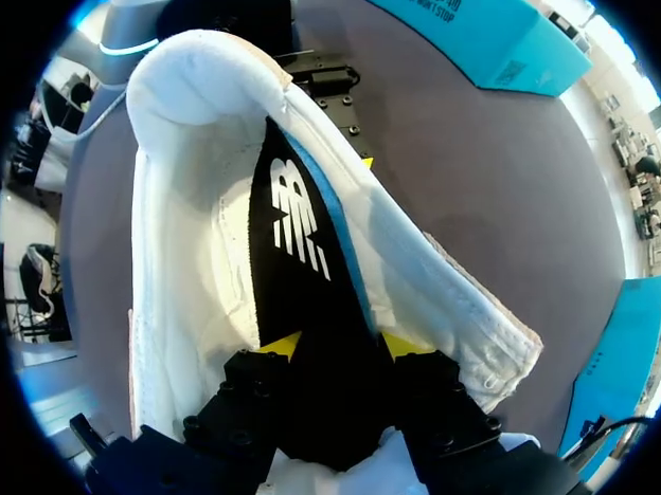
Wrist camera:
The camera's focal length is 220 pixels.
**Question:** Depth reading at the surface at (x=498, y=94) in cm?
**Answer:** Looks like 16.6 cm.

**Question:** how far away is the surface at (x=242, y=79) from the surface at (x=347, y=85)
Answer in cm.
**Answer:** The distance is about 7.8 cm.

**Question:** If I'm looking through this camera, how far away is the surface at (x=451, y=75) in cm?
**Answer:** It's 16.7 cm away.

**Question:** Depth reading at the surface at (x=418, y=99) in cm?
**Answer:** The surface at (x=418, y=99) sits about 15.9 cm away.

